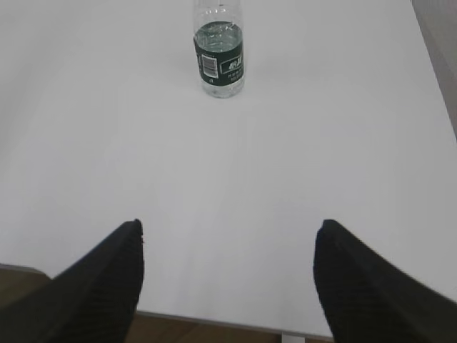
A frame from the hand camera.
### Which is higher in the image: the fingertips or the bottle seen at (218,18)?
The bottle seen at (218,18).

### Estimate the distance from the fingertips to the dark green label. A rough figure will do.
Approximately 0.34 m.

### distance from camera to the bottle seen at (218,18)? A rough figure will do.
Approximately 0.40 m.

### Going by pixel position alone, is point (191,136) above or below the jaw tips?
Above.

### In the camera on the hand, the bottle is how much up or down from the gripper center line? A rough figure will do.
0.05 m up.

